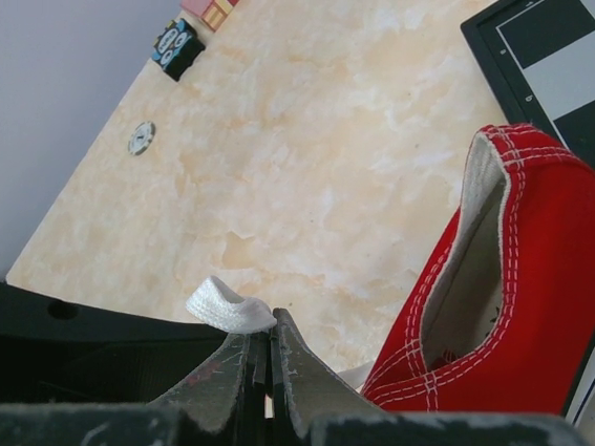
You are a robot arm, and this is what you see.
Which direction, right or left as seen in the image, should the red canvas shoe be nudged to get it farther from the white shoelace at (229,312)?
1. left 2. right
2.
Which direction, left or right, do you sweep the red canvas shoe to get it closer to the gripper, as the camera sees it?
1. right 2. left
2.
